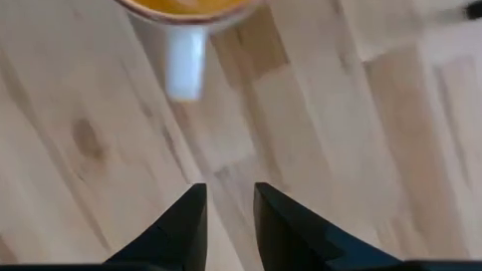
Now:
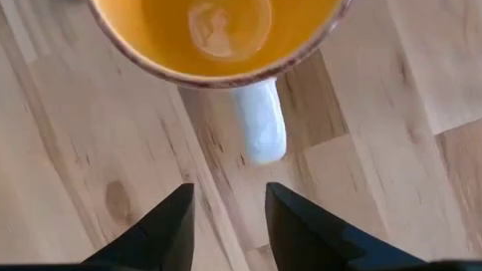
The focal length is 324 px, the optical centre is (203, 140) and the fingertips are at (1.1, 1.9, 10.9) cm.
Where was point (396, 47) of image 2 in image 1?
out of view
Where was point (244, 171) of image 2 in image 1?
[200, 104]
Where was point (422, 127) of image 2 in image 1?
[352, 55]
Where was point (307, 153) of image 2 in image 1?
[254, 86]
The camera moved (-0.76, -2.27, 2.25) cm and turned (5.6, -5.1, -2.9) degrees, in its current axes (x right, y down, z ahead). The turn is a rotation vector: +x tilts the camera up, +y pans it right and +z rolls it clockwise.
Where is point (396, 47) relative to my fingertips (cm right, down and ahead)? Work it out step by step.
In image 1: out of view, so can't triangulate
Estimated depth ≈ 18.5 cm
Right of the camera = (x - centre x) × depth / focal length = (396 - 203) × 18.5 / 324 = 11.0 cm
Down from the camera = (y - centre y) × depth / focal length = (47 - 140) × 18.5 / 324 = -5.3 cm
From the fingertips = (right, down, depth) - fingertips = (11.0, -5.3, 18.5) - (1.1, 1.9, 10.9) = (9.9, -7.2, 7.6) cm
Between the fingers? no
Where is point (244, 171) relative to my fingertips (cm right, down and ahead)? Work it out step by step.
In image 1: (200, 104)
Lens distortion: small
Without the rotation = (200, 104) rotated by (-5.6, 5.1, 2.9) degrees = (230, 136)
Shift in y = 136 - 171 = -35 px
Pixels from centre = 136 - 140 = -4 px
Depth = (focal length × move down - pixels from centre × move ahead) / shift = (324 × (-2.27) - (-4) × 2.25) / (-35) = (-735.48 - (-9)) / (-35) = -726.48 / (-35) = 20.8 cm
Right of the camera = (x - centre x) × depth / focal length = (244 - 203) × 20.8 / 324 = 2.6 cm
Down from the camera = (y - centre y) × depth / focal length = (171 - 140) × 20.8 / 324 = 2.0 cm
From the fingertips = (right, down, depth) - fingertips = (2.6, 2.0, 20.8) - (1.1, 1.9, 10.9) = (1.5, 0.1, 9.9) cm
Between the fingers? no
